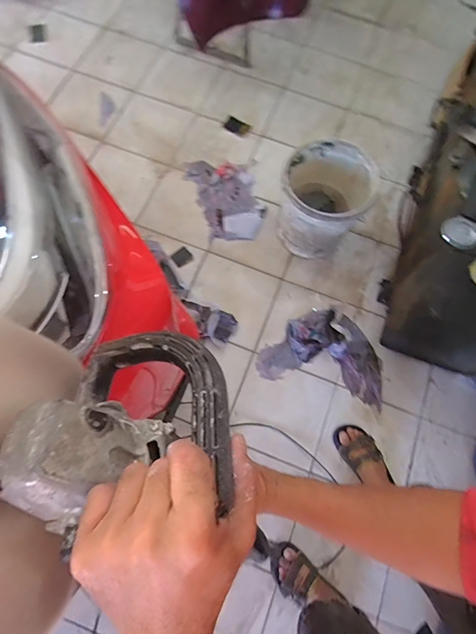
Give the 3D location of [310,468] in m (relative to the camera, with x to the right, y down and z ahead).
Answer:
(0.228, 0.479, 1.185)

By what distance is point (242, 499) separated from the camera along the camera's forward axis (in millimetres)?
257

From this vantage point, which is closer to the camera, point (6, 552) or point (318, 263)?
point (6, 552)

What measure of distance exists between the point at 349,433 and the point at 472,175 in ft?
2.88

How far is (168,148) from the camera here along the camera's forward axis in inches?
59.25

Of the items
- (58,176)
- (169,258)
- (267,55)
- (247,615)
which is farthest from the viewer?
(267,55)

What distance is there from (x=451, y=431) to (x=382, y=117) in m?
1.39

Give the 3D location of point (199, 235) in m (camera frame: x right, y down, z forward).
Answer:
(-0.149, -0.315, 1.445)

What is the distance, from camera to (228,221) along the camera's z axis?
4.741 ft

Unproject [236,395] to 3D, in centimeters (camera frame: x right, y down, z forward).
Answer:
(-0.4, 26.4, 125.5)

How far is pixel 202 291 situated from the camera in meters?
1.36

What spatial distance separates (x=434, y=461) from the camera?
119.5cm

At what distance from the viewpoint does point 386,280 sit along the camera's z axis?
1.40 m

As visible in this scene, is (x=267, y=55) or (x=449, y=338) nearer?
(x=449, y=338)

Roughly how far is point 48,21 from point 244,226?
4.763 ft

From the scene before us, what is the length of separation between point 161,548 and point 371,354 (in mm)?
1207

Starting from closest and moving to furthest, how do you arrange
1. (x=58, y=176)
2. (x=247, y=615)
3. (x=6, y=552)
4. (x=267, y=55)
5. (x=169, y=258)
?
1. (x=6, y=552)
2. (x=58, y=176)
3. (x=247, y=615)
4. (x=169, y=258)
5. (x=267, y=55)

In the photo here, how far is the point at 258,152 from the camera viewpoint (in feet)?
5.04

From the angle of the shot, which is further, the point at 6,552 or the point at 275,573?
the point at 275,573

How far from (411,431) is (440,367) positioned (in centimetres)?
24.4

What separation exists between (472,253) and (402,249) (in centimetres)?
39.2

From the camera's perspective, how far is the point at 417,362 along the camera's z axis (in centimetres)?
130.4

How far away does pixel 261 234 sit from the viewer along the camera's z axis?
1.44 meters
